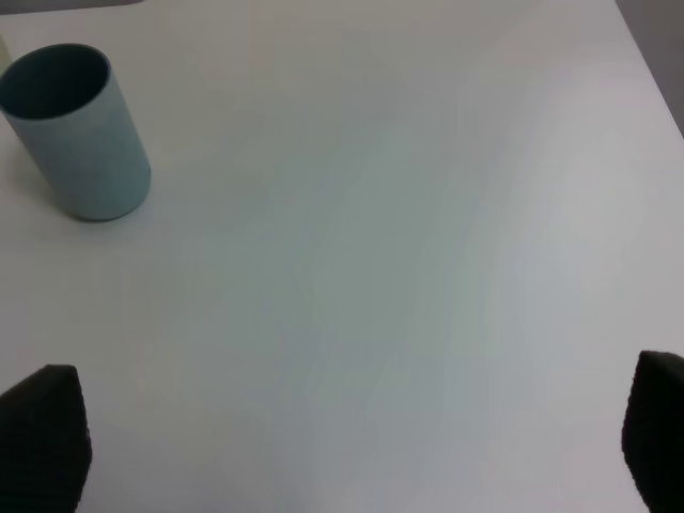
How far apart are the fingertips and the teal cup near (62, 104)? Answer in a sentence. The teal cup near (62, 104) is located 384 mm from the end effector's fingertips.
